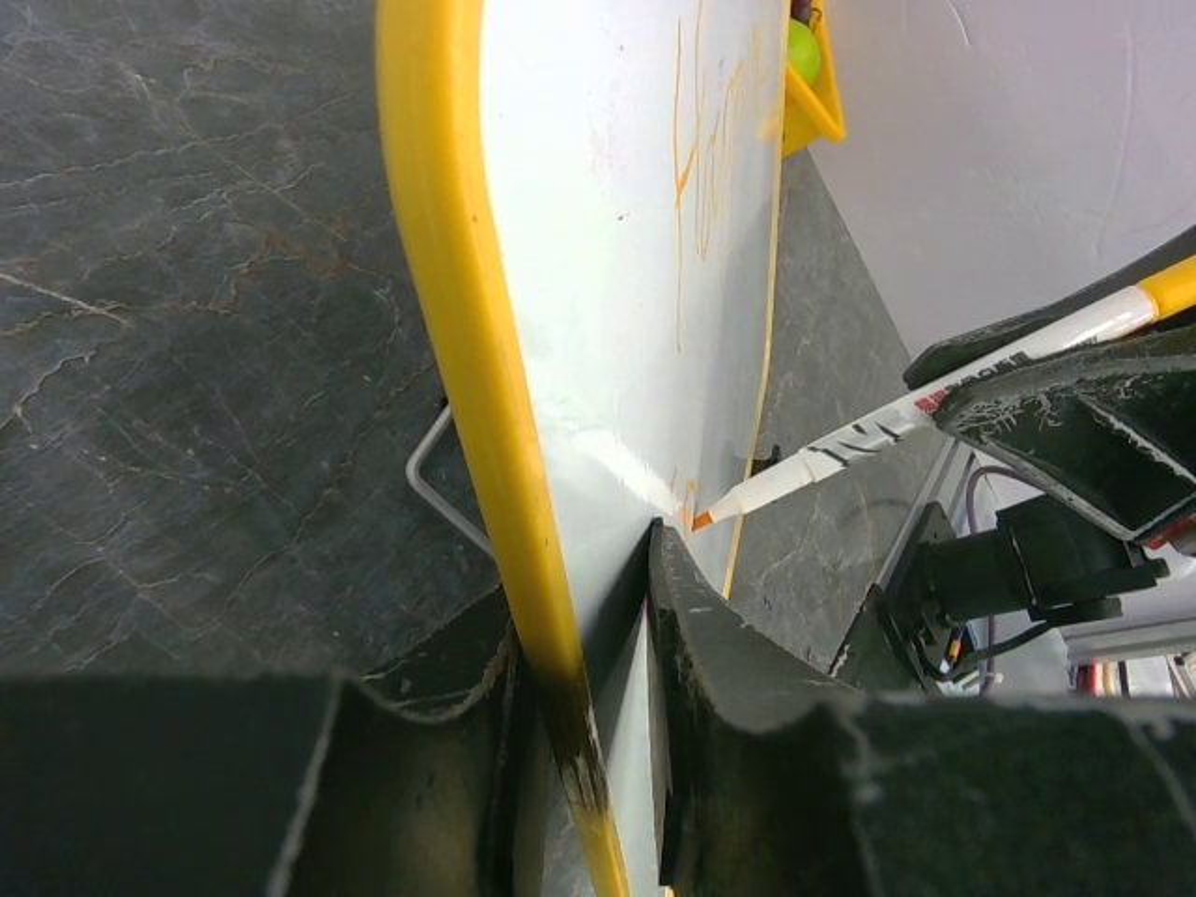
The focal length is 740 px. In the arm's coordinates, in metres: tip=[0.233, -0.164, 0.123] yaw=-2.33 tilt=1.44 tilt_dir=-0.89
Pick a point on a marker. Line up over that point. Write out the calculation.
Marker: pixel (1165, 294)
Spot straight below the gripper: (598, 546)
Gap right in the image ≈ 0.105 m
Gap up in the image ≈ 0.068 m
Image right, in the arm's axes = (cos(yaw), sin(yaw)) = (cos(-2.33), sin(-2.33)) = (-0.688, -0.725)
Image up, in the arm's axes = (-sin(yaw), cos(yaw)) = (0.725, -0.688)
Move = gap right × image right + gap up × image up = 0.105 × (-0.688, -0.725) + 0.068 × (0.725, -0.688) = (-0.023, -0.123) m
Target = tip + move = (0.233, -0.164) + (-0.023, -0.123) = (0.210, -0.287) m
Length of the move = √((-0.023)² + (-0.123)²) = 0.125 m
Lined up before the move (within 0.02 m)? 0.125 ≥ 0.02, so no
